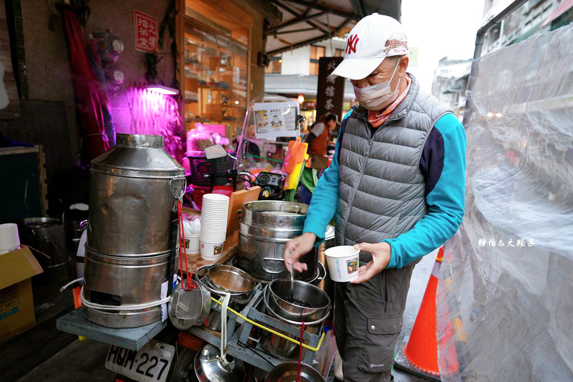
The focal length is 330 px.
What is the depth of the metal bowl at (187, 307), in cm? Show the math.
Edge pixels: (186, 288), (186, 329)
True size ≈ 25.1 cm
Size in pixels = 329 − 288 = 41 px
Distance = focal length × true size / size in pixels = 330 × 25.1 / 41 = 202.0 cm
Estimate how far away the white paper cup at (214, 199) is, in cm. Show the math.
Edge pixels: (202, 199), (229, 197)
True size ≈ 22.7 cm
Size in pixels = √((229 − 202)² + (199 − 197)²) = 27 px
Distance = focal length × true size / size in pixels = 330 × 22.7 / 27 = 277.4 cm
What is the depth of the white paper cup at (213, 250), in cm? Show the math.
Edge pixels: (199, 250), (222, 250)
True size ≈ 19.2 cm
Size in pixels = 222 − 199 = 23 px
Distance = focal length × true size / size in pixels = 330 × 19.2 / 23 = 275.5 cm
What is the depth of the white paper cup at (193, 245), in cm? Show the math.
Edge pixels: (192, 234), (192, 254)
True size ≈ 17.2 cm
Size in pixels = 254 − 234 = 20 px
Distance = focal length × true size / size in pixels = 330 × 17.2 / 20 = 283.8 cm
